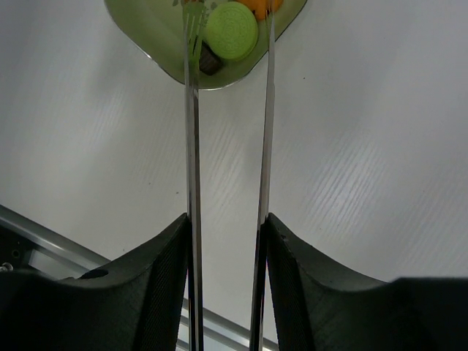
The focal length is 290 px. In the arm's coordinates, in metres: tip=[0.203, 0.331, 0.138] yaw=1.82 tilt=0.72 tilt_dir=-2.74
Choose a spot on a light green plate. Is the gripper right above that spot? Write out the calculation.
Light green plate: at (151, 22)
Spot straight below the gripper: (246, 179)
Offset right in the picture: about -0.082 m
Offset up in the picture: about 0.136 m
Picture right, in the arm's axes = (cos(yaw), sin(yaw)) = (cos(1.82), sin(1.82)) = (-0.247, 0.969)
Picture up, in the arm's axes = (-sin(yaw), cos(yaw)) = (-0.969, -0.247)
Move = offset right * picture right + offset up * picture up = -0.082 * (-0.247, 0.969) + 0.136 * (-0.969, -0.247) = (-0.112, -0.113) m
Target = tip + move = (0.203, 0.331) + (-0.112, -0.113) = (0.091, 0.218) m
Length of the move = sqrt((-0.112)^2 + (-0.113)^2) = 0.159 m
Lined up (within 0.02 m)? 0.159 >= 0.02, so no
